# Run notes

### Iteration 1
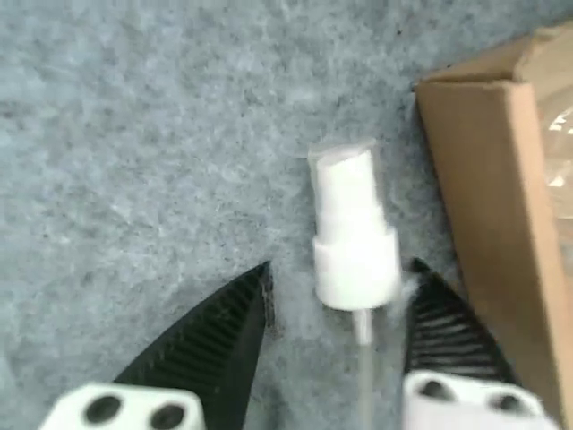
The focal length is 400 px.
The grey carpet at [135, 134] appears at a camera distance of 4.4 inches.

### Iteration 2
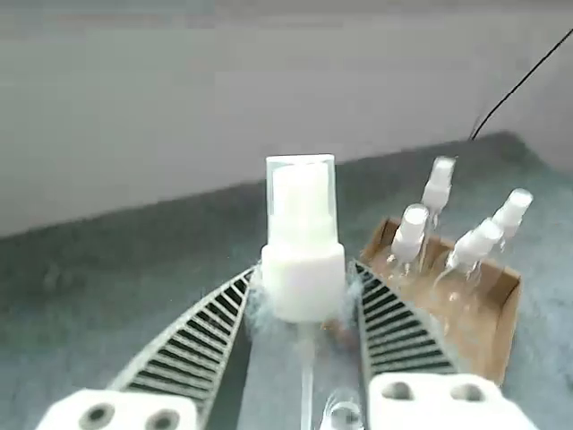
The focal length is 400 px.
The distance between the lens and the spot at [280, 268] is 4.4 inches.
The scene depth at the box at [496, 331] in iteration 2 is 16.8 inches.
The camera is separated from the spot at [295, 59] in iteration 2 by 20.0 inches.
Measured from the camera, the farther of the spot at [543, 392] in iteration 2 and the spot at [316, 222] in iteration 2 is the spot at [543, 392] in iteration 2.
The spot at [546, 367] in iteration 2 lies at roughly 16.0 inches from the camera.
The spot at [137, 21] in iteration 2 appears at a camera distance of 16.5 inches.
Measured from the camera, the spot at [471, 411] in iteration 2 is 2.9 inches away.
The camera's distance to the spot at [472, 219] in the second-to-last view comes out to 4.5 inches.
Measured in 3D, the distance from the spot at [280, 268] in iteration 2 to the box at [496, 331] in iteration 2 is 15.9 inches.
